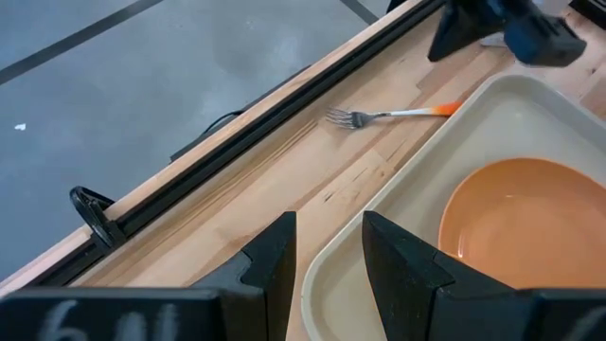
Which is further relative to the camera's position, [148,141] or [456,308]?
[148,141]

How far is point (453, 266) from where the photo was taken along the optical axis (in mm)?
67

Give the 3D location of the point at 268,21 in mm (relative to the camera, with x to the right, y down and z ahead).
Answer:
(-200, -823, 1656)

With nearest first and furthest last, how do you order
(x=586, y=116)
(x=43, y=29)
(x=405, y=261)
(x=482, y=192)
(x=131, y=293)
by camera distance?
(x=131, y=293), (x=405, y=261), (x=482, y=192), (x=586, y=116), (x=43, y=29)

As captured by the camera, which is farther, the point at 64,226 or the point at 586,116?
the point at 64,226

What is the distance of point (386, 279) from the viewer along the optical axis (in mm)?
82

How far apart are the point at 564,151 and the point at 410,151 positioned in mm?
215

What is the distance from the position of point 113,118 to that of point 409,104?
1.406m

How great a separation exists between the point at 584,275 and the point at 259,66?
1.476 m

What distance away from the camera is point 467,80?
1.450 ft

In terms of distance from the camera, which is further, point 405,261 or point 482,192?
point 482,192

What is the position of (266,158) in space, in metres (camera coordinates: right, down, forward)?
(-0.048, -0.018, 0.380)

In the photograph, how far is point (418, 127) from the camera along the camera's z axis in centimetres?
40.9

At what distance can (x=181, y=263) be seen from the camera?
0.330 metres

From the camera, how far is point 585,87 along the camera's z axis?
1.478 ft

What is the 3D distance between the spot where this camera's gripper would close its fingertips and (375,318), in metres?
0.260

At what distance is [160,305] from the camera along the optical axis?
35mm

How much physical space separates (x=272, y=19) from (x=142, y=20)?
26.73 inches

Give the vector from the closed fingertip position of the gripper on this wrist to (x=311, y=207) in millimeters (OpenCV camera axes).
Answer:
(-2, 22, 252)

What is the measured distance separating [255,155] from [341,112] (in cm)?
12.9

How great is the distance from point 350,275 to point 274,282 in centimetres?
29.4

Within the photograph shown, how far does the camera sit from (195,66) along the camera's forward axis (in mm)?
1515

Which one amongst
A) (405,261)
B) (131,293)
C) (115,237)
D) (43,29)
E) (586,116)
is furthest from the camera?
(43,29)

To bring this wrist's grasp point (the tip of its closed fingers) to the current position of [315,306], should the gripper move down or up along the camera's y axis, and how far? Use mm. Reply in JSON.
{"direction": "down", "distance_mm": 119}

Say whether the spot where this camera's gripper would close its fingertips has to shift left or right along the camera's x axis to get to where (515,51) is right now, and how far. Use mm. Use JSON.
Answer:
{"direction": "right", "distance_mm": 146}

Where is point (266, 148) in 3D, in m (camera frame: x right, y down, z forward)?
(-0.048, -0.031, 0.384)

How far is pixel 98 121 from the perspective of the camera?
1371mm
